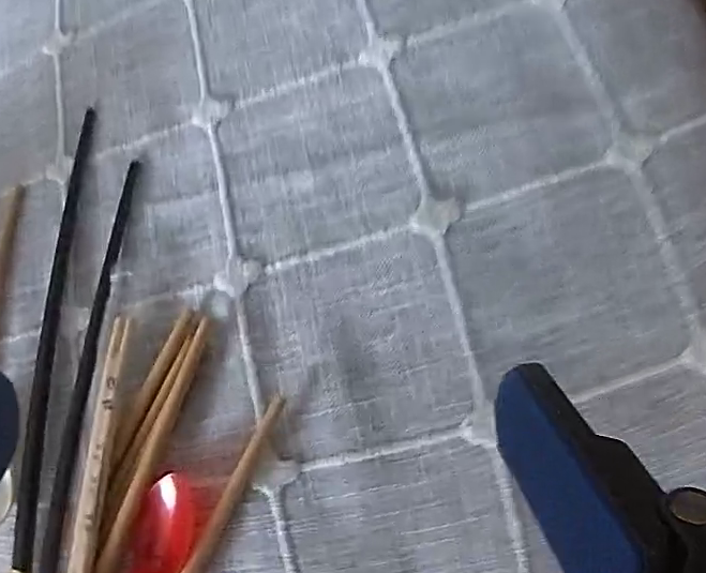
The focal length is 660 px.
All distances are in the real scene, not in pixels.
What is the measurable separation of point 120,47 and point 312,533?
22.0 centimetres

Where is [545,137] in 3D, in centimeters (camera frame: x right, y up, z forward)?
(6.7, 4.9, 21.5)

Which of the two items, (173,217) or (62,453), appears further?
(173,217)

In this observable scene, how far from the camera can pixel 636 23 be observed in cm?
21.4

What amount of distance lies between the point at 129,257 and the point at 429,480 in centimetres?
13.9

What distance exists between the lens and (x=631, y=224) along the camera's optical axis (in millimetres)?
200

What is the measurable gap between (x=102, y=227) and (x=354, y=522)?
150 mm

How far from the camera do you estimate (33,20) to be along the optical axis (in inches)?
11.43

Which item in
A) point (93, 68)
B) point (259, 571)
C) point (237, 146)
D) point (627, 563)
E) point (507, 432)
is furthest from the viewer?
point (93, 68)

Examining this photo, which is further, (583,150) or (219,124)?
(219,124)

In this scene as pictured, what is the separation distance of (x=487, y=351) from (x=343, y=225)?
66 millimetres

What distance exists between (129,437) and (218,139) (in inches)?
4.65

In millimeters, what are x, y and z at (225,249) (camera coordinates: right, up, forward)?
(-46, 13, 236)

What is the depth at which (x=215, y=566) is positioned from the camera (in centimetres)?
20.8

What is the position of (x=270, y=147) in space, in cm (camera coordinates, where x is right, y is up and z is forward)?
(-3.0, 5.2, 24.1)

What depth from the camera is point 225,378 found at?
224 millimetres

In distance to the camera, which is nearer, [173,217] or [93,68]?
[173,217]

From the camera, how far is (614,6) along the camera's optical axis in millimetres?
218

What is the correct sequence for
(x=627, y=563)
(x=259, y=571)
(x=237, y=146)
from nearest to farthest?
1. (x=627, y=563)
2. (x=259, y=571)
3. (x=237, y=146)

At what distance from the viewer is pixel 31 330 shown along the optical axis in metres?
0.248

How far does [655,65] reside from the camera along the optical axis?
0.209 meters

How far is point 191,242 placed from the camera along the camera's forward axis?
0.786ft

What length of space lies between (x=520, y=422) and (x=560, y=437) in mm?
14
